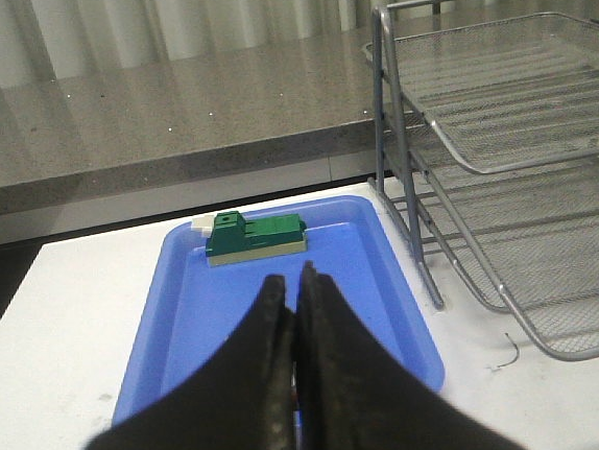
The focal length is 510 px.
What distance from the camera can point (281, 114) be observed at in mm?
778

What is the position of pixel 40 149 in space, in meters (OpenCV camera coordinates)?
(-0.399, -0.116, 0.789)

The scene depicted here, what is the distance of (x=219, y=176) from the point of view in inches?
28.43

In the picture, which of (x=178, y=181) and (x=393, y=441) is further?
(x=178, y=181)

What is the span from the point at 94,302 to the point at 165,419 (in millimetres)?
577

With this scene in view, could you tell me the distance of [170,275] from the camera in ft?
1.899

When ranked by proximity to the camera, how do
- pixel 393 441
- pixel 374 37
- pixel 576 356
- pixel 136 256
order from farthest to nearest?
1. pixel 136 256
2. pixel 374 37
3. pixel 576 356
4. pixel 393 441

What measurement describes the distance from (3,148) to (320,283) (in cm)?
86.2

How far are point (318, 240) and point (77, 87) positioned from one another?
2.553ft

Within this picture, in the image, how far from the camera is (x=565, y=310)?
470mm

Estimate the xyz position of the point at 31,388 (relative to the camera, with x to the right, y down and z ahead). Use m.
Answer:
(-0.251, 0.153, 0.493)

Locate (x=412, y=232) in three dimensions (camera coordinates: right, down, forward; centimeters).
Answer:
(11.8, 0.7, 53.4)

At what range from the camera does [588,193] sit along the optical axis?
24.08 inches

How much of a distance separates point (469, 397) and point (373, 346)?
0.366 meters

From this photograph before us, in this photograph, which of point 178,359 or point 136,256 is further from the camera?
point 136,256

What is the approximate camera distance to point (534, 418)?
1.278 feet

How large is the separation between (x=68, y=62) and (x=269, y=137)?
74.8 centimetres

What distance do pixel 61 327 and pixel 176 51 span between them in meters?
0.822

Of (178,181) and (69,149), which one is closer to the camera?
(178,181)

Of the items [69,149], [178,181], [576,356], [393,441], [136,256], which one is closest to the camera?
[393,441]

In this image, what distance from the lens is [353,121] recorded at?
70.8 cm

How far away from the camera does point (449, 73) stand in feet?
2.027

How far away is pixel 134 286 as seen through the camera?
0.610 m
